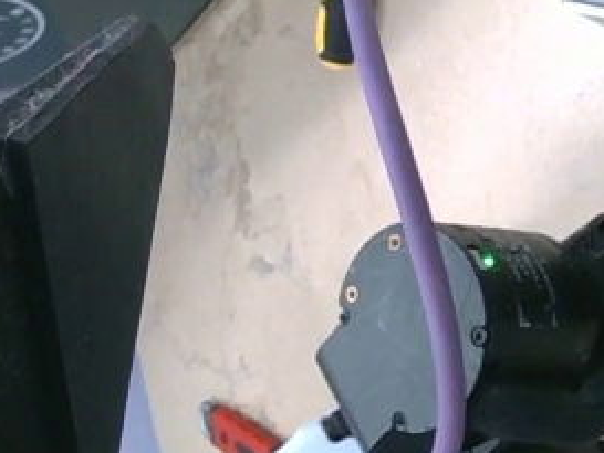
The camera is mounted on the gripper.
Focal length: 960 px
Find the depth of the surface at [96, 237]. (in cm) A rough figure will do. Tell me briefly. The depth of the surface at [96, 237] is 12cm.
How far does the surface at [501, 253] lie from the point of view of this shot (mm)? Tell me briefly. The surface at [501, 253] lies at roughly 276mm from the camera.
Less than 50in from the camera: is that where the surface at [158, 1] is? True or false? true
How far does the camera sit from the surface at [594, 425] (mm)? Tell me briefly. The surface at [594, 425] is at a depth of 282mm.
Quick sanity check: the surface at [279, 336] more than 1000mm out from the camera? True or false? false
